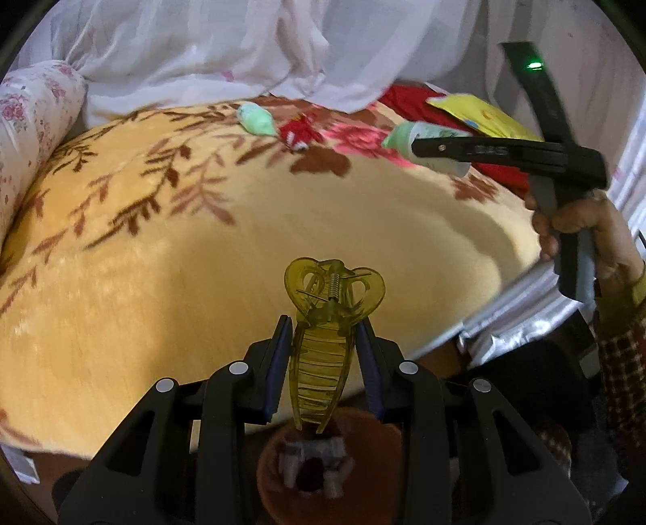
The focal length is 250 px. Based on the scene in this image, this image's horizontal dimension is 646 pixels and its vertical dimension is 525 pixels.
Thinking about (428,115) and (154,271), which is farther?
(428,115)

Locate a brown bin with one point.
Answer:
(298, 476)

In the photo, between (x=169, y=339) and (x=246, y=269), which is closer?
(x=169, y=339)

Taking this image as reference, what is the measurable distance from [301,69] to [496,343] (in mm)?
912

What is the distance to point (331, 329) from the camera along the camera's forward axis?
0.107 meters

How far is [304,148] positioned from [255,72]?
1.031ft

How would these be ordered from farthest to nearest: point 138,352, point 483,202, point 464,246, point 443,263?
point 483,202, point 464,246, point 443,263, point 138,352

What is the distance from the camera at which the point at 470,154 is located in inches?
5.54

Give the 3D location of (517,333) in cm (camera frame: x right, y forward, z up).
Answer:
(57.4, 55.6, -21.5)

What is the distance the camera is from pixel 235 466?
0.128ft

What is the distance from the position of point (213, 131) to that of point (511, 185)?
61.4 centimetres

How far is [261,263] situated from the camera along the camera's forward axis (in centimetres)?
16.8

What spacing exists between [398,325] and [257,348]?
10.6 cm

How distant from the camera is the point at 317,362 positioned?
10.9 cm

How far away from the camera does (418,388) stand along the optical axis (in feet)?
0.215

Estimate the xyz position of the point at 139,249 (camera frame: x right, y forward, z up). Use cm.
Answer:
(-15.4, 16.5, 1.0)

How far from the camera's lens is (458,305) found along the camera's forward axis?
7.38 inches

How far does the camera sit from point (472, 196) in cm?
32.3
